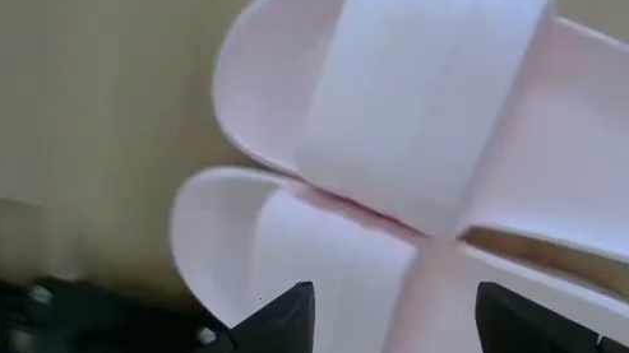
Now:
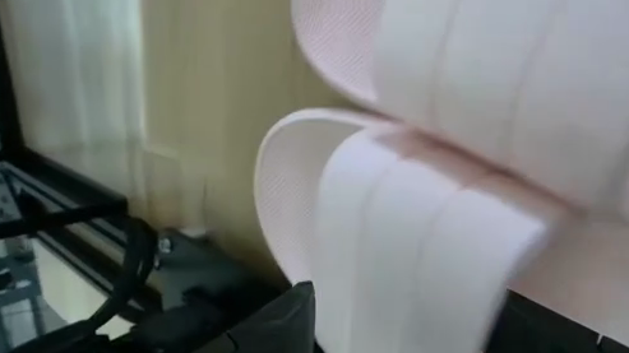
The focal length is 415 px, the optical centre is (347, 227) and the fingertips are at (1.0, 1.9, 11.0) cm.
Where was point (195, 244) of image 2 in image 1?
[80, 288]
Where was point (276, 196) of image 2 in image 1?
[195, 237]
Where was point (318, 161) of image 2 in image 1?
[244, 210]
